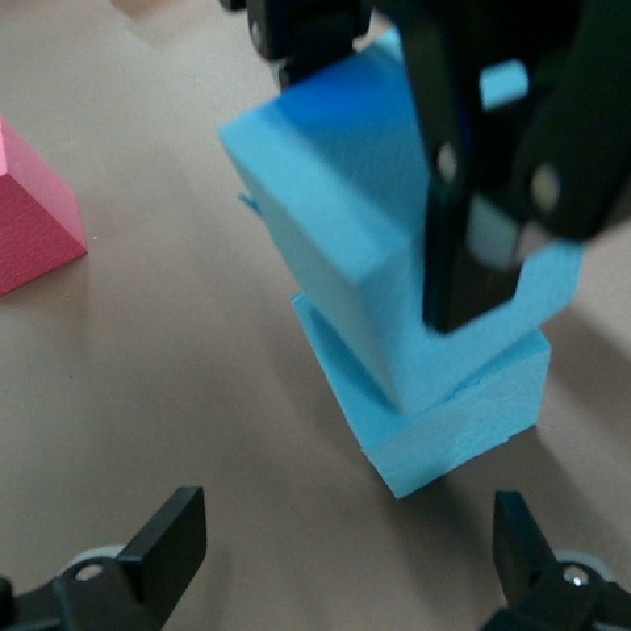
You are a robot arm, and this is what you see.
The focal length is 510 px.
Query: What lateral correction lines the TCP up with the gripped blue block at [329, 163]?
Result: Left by 2 millimetres
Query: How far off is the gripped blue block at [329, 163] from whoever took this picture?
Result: About 107 millimetres
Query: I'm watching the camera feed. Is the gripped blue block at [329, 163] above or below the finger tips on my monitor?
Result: Above
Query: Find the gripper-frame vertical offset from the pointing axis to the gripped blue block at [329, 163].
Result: Up by 98 millimetres
